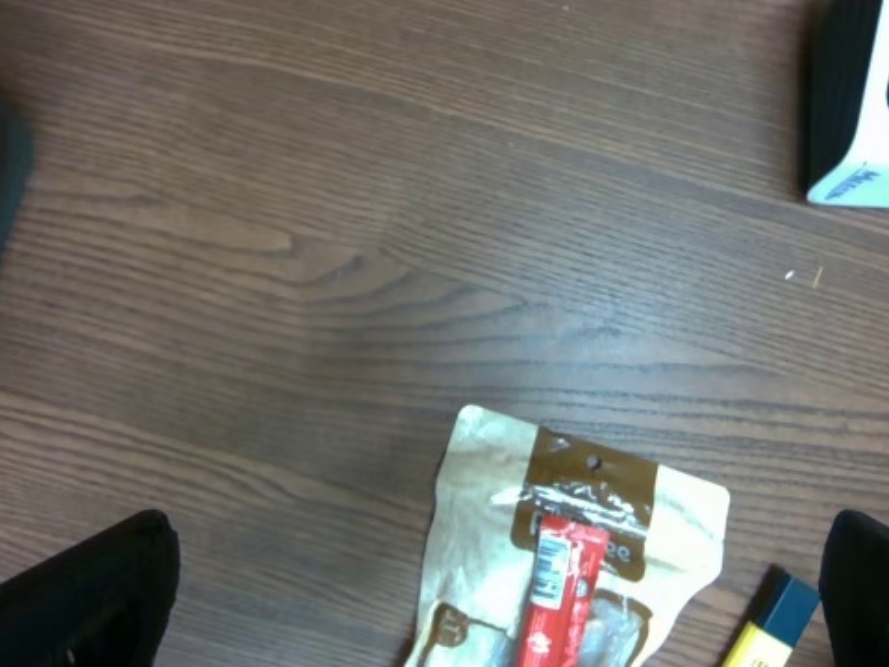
### Taking x as the pixel column, increasing rightward, which object would argmax over x return: the yellow highlighter located at 771,636 or the packet located at 523,473?
The yellow highlighter

### Tap the packet located at 523,473 on its right side, camera view. Does the packet located at 523,473 end up closer or farther, relative to the yellow highlighter located at 771,636?
Farther

